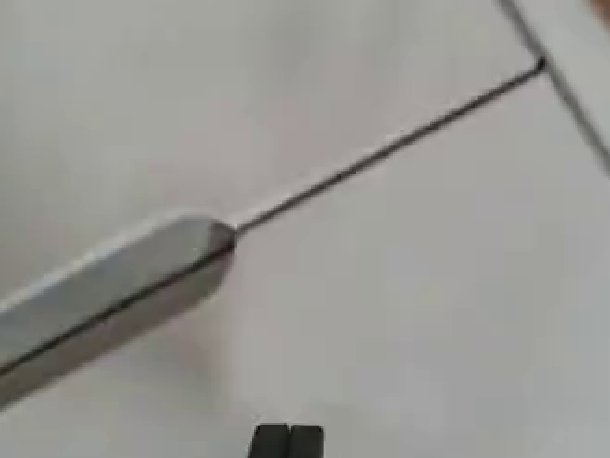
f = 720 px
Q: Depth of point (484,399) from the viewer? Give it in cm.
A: around 20.9 cm
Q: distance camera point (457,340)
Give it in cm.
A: around 21.3 cm
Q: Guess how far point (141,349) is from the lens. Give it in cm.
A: around 22.3 cm
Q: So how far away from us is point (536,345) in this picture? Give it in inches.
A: around 8.3 in
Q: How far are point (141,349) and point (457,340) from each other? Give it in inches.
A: around 3.8 in
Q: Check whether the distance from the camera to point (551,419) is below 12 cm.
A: no
